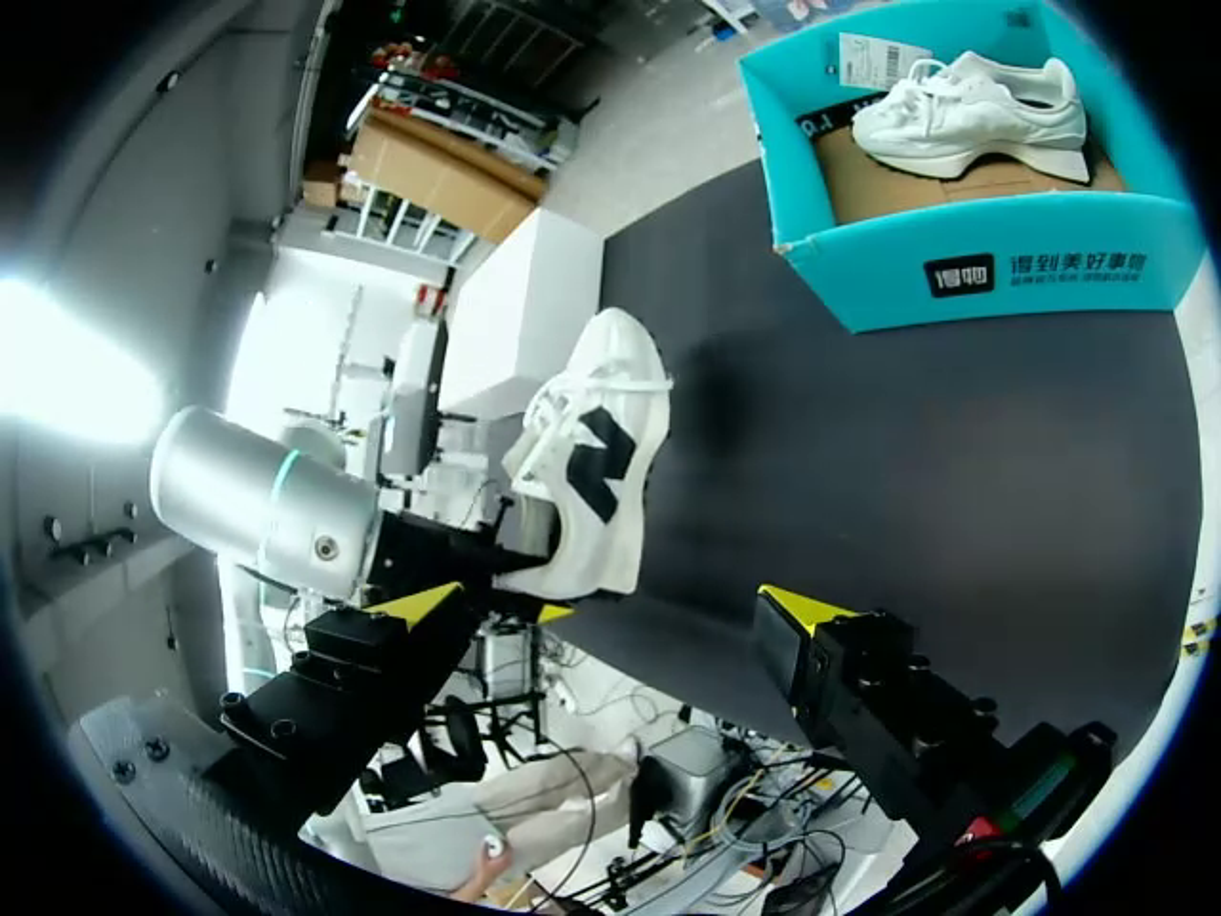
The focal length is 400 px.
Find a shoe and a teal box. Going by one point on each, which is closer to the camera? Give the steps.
Shoe: pixel (596, 428), depth ≈ 35.4 cm
Teal box: pixel (874, 271), depth ≈ 22.1 cm
Comparison: 22.1 < 35.4
Closer: teal box
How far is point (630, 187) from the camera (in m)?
1.976
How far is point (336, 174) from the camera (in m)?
2.874
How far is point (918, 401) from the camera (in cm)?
27.3
